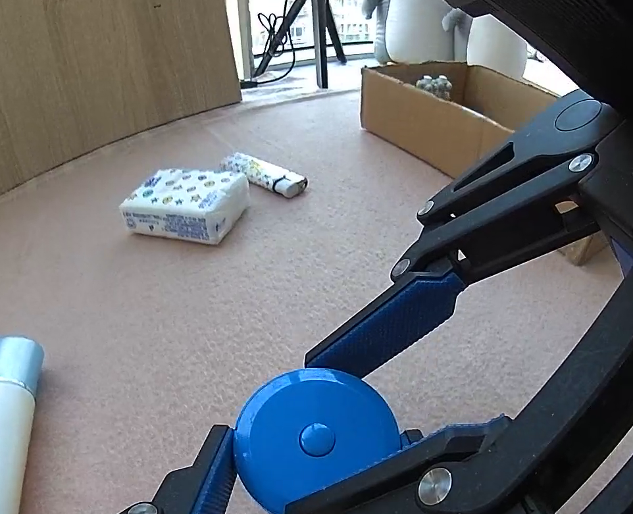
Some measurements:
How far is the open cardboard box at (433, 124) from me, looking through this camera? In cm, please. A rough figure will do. Roughly 31 centimeters from the viewpoint.
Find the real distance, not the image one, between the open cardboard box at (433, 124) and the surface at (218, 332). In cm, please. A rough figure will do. The distance is about 23 centimeters.
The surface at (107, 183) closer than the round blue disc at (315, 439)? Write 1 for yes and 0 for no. 0
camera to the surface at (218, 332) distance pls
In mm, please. The depth is 196 millimeters.
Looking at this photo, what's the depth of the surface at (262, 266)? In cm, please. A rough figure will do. About 23 centimeters.
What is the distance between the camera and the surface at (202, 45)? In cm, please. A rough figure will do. 44 centimeters, roughly.
